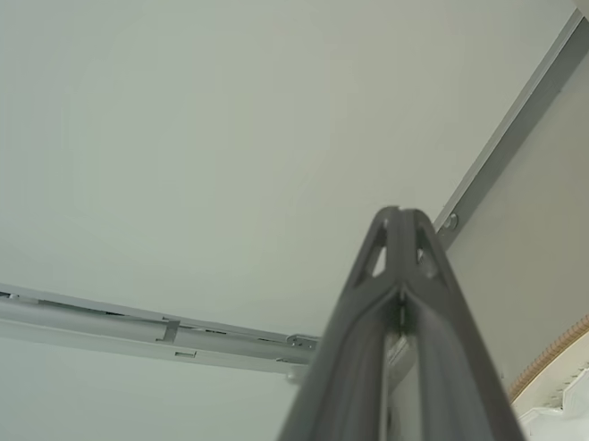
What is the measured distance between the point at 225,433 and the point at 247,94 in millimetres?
573

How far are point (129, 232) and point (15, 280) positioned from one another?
0.808 feet

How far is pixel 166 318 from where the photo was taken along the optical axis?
3.280 feet

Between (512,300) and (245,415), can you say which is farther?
(245,415)

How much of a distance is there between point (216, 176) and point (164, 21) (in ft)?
0.84

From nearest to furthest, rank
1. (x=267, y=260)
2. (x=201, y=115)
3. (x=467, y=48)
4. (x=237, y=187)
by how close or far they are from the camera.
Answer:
(x=467, y=48) < (x=201, y=115) < (x=237, y=187) < (x=267, y=260)

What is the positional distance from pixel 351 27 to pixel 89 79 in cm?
38.4

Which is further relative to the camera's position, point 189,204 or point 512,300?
point 189,204

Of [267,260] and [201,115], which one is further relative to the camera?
[267,260]

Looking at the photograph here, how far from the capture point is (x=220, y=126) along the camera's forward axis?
2.373 ft

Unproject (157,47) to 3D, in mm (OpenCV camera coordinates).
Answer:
(-192, -246, 648)

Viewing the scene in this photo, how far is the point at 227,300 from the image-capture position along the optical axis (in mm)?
972

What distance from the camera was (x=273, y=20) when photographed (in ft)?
2.03

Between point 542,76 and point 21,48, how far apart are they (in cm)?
77.3

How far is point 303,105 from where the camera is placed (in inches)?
27.46

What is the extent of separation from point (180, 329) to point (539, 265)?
72.3 centimetres

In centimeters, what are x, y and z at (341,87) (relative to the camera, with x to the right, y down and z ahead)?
(7.3, -21.0, 67.6)

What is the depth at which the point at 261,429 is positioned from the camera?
833 millimetres

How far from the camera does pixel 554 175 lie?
0.65m

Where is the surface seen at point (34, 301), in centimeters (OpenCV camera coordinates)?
(-48.3, 15.0, 94.1)

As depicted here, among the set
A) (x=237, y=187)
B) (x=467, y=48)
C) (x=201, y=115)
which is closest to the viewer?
(x=467, y=48)

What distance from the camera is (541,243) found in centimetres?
64.7

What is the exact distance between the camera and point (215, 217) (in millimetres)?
836
